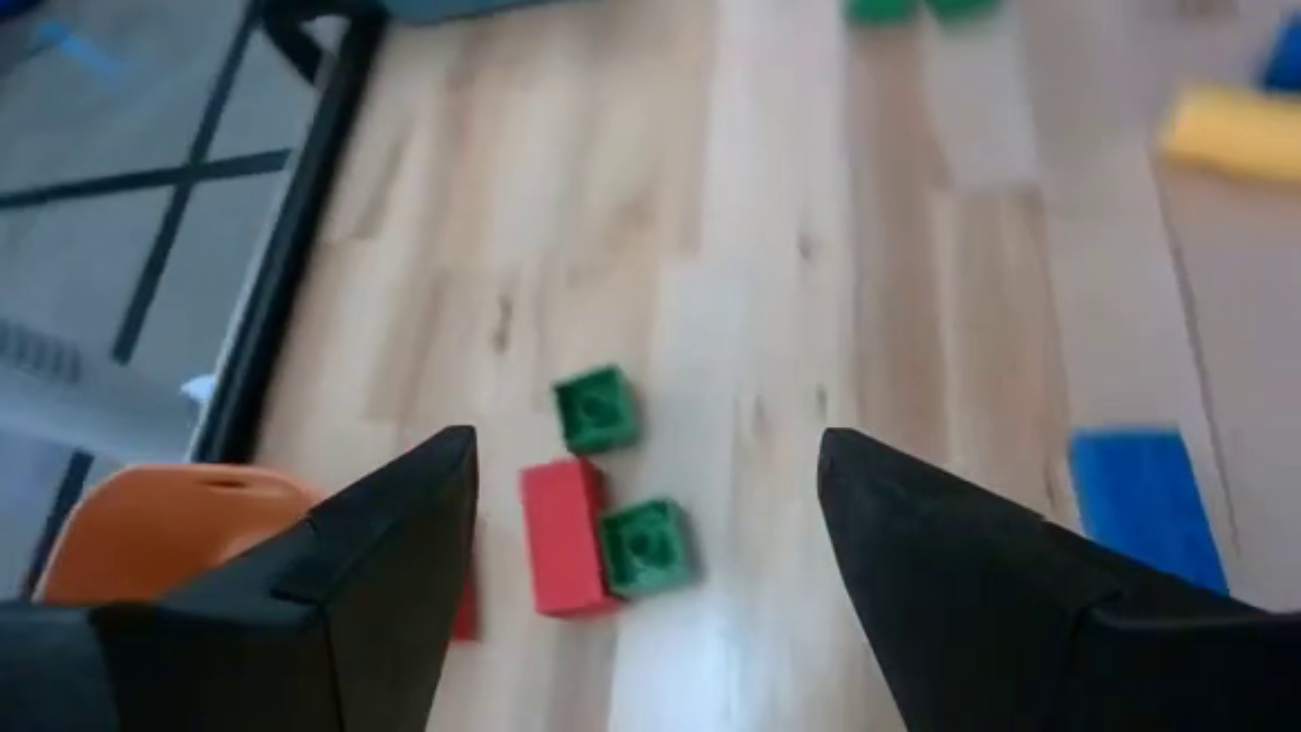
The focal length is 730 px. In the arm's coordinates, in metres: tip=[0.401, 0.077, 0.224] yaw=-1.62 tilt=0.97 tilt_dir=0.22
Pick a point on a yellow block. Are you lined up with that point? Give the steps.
Yellow block: pixel (1234, 130)
Going straight down, the gripper lands at: (822, 661)
Offset right in the image ≈ 0.193 m
Offset up in the image ≈ 0.176 m
Image right, in the arm's axes = (cos(yaw), sin(yaw)) = (cos(-1.62), sin(-1.62)) = (-0.049, -0.999)
Image up, in the arm's axes = (-sin(yaw), cos(yaw)) = (0.999, -0.049)
Move = offset right · image right + offset up · image up = 0.193 · (-0.049, -0.999) + 0.176 · (0.999, -0.049) = (0.166, -0.201) m
New position = tip + move = (0.401, 0.077) + (0.166, -0.201) = (0.567, -0.124) m
Distance to move = √(0.166² + (-0.201)²) = 0.261 m
Lined up (within 0.02 m)? 0.261 ≥ 0.02, so no
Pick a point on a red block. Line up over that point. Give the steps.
Red block: pixel (563, 486)
Going straight down, the gripper lands at: (822, 661)
Offset right in the image ≈ -0.089 m
Offset up in the image ≈ 0.068 m
Image right, in the arm's axes = (cos(yaw), sin(yaw)) = (cos(-1.62), sin(-1.62)) = (-0.049, -0.999)
Image up, in the arm's axes = (-sin(yaw), cos(yaw)) = (0.999, -0.049)
Move = offset right · image right + offset up · image up = -0.089 · (-0.049, -0.999) + 0.068 · (0.999, -0.049) = (0.072, 0.086) m
New position = tip + move = (0.401, 0.077) + (0.072, 0.086) = (0.473, 0.163) m
Distance to move = √(0.072² + 0.086²) = 0.112 m
Already lined up (within 0.02 m)? 0.112 ≥ 0.02, so no
